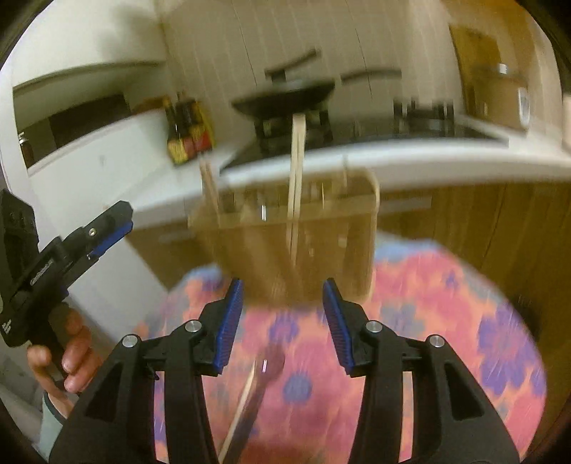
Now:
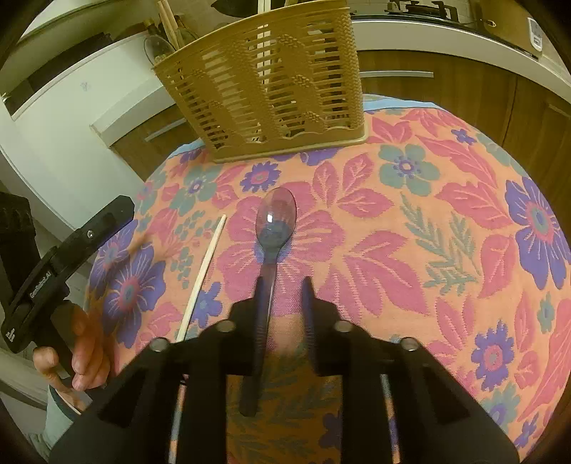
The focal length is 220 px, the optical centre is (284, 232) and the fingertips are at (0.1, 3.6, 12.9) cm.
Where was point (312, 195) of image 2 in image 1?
[323, 349]
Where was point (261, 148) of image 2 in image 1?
[283, 299]
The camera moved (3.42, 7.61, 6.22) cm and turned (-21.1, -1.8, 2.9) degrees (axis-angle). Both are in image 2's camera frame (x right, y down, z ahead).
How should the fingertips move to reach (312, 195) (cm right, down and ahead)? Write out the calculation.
In image 1: (323, 349)
Lens distortion: too large to triangulate
Depth ≈ 18.1 cm
Right of the camera = (x - centre x) * depth / focal length = (312 - 284) * 18.1 / 220 = 2.3 cm
Down from the camera = (y - centre y) * depth / focal length = (195 - 232) * 18.1 / 220 = -3.0 cm
Offset = (right, down, depth) - fingertips = (2.3, -3.0, 18.1) - (0.1, 3.6, 12.9) = (2.2, -6.6, 5.2) cm
Between the fingers? no
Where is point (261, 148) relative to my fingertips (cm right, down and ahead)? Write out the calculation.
In image 1: (283, 299)
Lens distortion: too large to triangulate
Depth ≈ 22.3 cm
Right of the camera ≈ -2.5 cm
Down from the camera ≈ -9.1 cm
Offset = (right, down, depth) - fingertips = (-2.5, -9.1, 22.3) - (0.1, 3.6, 12.9) = (-2.6, -12.7, 9.4) cm
Between the fingers? no
